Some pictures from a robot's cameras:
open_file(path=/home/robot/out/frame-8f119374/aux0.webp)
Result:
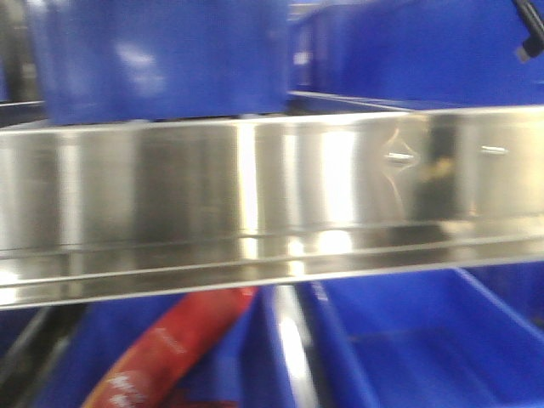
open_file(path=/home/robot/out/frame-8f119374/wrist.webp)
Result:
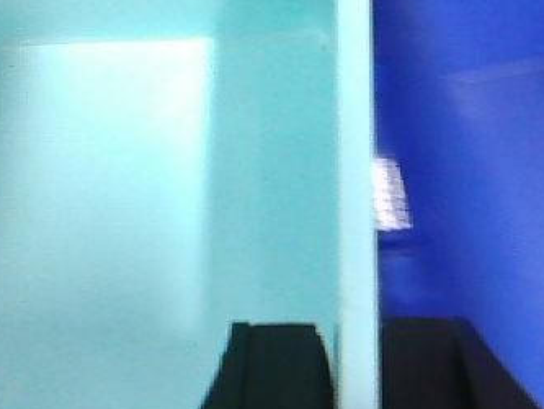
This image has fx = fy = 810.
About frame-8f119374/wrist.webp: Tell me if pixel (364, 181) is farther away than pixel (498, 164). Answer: No.
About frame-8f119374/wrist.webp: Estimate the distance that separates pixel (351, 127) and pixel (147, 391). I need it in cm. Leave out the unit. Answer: 9.9
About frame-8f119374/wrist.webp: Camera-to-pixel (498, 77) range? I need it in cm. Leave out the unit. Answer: 52.1
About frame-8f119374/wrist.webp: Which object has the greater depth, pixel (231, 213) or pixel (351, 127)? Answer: pixel (231, 213)
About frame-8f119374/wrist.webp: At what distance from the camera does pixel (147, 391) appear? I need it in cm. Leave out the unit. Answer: 21.0
